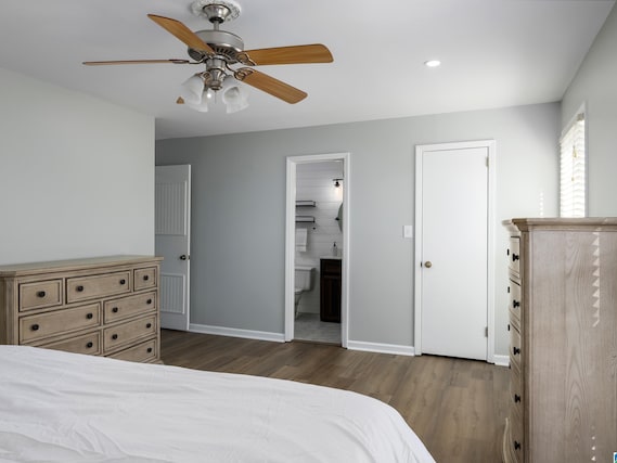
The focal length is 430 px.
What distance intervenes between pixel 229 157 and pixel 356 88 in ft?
6.94

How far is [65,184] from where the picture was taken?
3468 mm

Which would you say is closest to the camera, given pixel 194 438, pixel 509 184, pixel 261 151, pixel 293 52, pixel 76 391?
pixel 194 438

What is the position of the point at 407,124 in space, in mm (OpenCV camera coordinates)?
(991, -1083, 4365)

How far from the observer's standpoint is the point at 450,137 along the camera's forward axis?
167 inches

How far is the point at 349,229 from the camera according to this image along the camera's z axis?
458 centimetres

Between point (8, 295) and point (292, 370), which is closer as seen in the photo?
point (8, 295)

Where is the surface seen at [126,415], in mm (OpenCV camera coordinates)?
(-515, 520, 1194)

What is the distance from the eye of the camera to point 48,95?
10.9ft

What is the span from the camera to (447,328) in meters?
4.24

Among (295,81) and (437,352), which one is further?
(437,352)

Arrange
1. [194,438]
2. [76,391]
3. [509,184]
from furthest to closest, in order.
[509,184] → [76,391] → [194,438]

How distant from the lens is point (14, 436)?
1.07 meters

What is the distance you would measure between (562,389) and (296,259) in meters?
4.94

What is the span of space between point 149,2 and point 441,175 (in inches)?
120

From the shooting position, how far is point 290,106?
3985 millimetres

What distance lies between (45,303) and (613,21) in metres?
3.69

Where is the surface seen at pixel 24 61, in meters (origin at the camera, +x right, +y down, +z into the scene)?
(-1.96, -1.17, 2.89)

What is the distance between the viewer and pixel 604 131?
2425 millimetres

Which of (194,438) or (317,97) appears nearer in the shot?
(194,438)

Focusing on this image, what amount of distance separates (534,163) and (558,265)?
2488 mm

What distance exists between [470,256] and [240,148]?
2.79 metres

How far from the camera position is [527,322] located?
1869 millimetres
